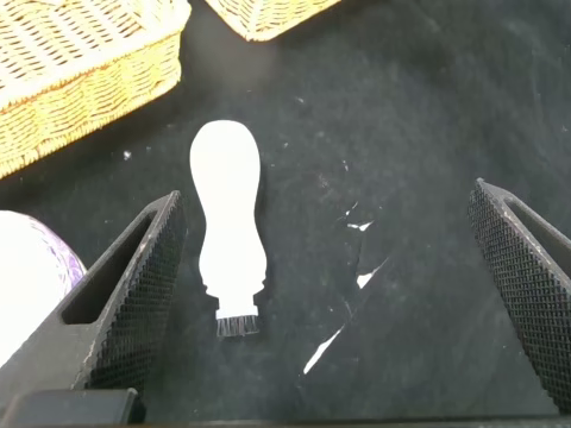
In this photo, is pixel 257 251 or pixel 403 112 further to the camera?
pixel 403 112

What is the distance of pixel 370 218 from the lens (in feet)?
1.034

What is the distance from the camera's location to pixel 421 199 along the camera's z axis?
0.339 metres

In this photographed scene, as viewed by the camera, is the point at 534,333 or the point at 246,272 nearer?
the point at 534,333

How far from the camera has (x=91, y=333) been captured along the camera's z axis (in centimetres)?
7.4

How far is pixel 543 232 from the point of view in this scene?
0.092 metres

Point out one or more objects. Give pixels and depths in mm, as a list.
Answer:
- brush (226, 226): 254 mm

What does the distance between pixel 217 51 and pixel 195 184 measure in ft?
0.445

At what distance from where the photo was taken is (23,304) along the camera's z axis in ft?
0.433

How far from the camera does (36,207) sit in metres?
0.248

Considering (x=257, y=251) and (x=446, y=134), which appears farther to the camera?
(x=446, y=134)

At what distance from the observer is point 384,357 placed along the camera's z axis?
272 millimetres

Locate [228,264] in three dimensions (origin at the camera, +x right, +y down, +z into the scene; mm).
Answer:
(-35, 32, 245)

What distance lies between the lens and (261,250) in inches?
9.94

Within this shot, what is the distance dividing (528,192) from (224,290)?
0.331 m

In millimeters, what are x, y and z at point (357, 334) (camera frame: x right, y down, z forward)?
(52, 86, 273)

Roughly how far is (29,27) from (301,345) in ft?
0.998

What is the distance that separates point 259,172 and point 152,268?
0.208m
